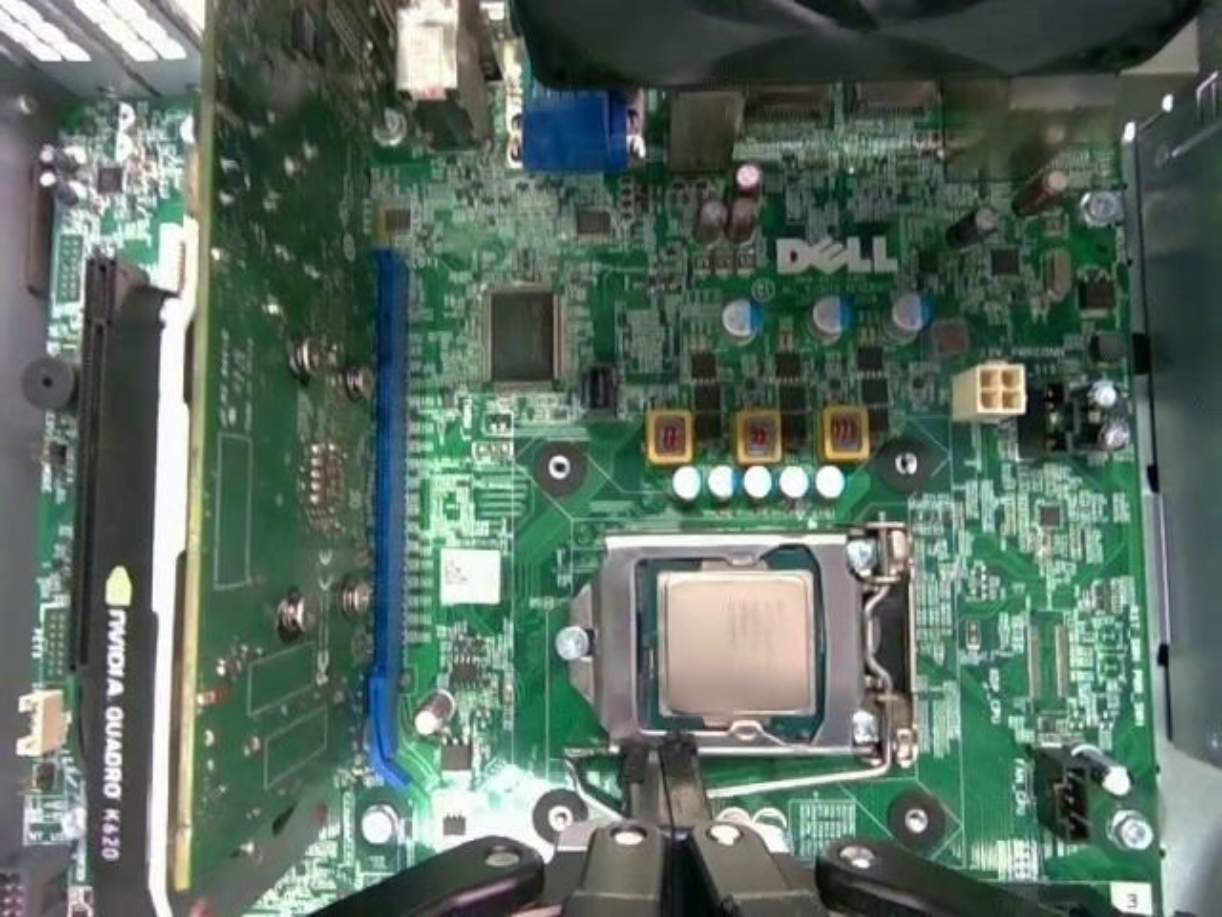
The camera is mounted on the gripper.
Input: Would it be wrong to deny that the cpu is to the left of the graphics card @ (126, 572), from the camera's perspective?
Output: No.
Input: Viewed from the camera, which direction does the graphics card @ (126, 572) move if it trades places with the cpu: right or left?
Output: Right.
